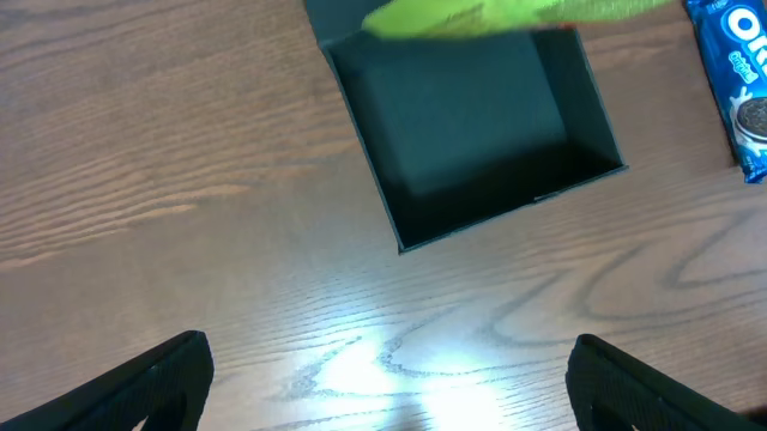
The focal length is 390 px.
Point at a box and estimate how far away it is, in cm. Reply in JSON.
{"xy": [481, 120], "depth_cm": 39.1}
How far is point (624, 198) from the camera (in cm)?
39.1
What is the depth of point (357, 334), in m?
0.41
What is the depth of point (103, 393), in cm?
6.3
